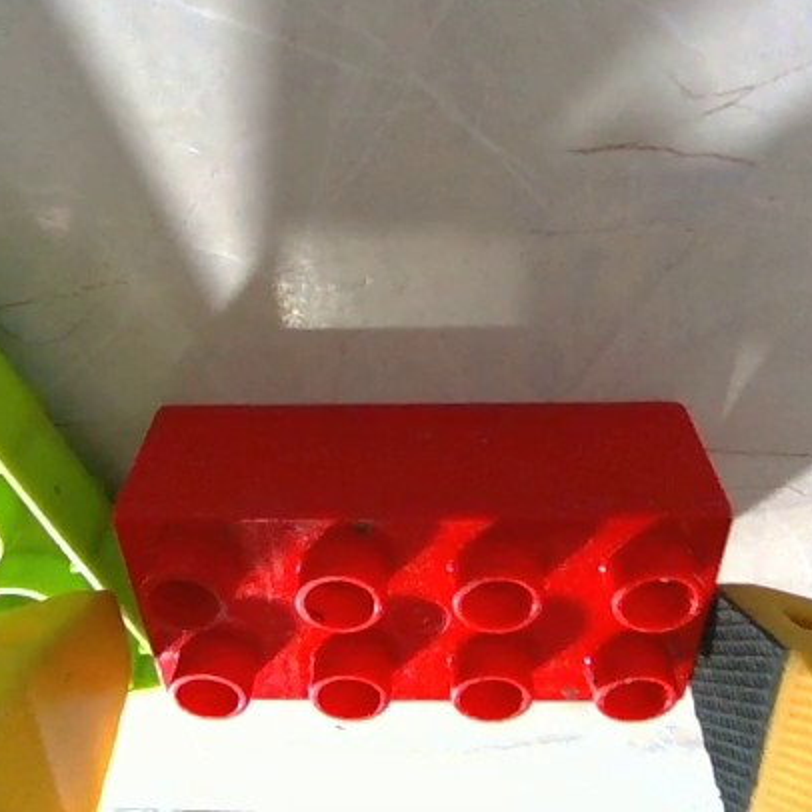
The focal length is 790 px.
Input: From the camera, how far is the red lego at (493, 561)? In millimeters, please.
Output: 80 mm
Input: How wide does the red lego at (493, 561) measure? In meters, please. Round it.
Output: 0.04 m
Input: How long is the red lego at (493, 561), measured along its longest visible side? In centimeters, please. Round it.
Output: 6 cm
